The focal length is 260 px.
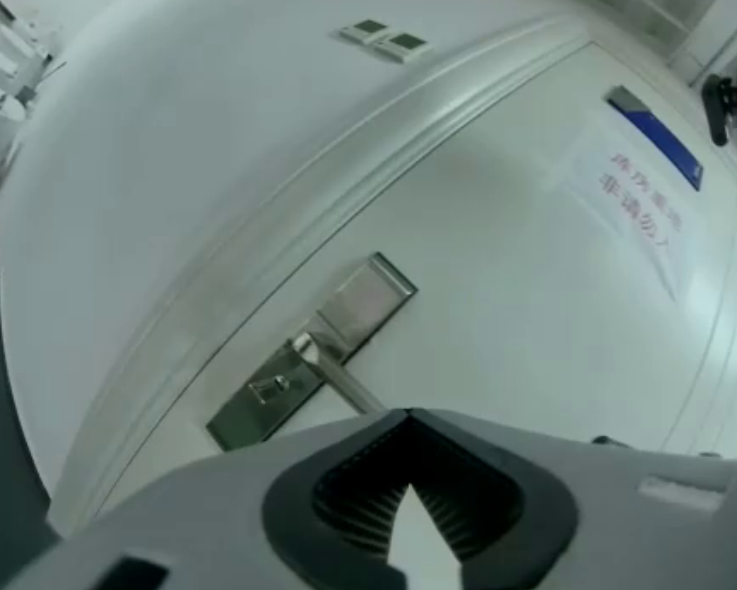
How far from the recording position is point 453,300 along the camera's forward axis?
0.996 ft

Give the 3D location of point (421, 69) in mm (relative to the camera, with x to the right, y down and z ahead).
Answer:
(86, -411, 369)

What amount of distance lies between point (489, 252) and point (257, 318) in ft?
1.028

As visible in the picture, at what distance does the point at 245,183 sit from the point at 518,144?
429 mm

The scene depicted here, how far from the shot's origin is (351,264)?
32.5 cm

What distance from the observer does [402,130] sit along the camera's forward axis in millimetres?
343

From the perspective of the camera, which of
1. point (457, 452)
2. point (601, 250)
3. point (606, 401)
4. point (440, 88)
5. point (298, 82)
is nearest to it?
point (457, 452)

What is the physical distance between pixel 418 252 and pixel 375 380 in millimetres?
167

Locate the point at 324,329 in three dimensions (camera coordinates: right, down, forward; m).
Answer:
(-0.054, 0.041, 0.309)

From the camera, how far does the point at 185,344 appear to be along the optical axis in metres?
0.322

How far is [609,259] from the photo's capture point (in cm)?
28.2

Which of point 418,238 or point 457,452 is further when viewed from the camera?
point 418,238

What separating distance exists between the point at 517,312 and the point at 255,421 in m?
0.354

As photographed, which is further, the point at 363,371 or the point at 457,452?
the point at 363,371

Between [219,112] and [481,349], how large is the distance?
0.607 meters

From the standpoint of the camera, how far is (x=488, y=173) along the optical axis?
32.9 centimetres

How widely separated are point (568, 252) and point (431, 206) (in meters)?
0.204

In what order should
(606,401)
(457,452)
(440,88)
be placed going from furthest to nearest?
1. (440,88)
2. (606,401)
3. (457,452)

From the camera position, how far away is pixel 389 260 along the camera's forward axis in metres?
0.318

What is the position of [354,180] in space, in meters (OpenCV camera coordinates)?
(-0.021, -0.158, 0.338)

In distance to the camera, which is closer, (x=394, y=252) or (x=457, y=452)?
(x=457, y=452)

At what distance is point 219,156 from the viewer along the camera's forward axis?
37.8cm

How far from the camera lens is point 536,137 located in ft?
1.087
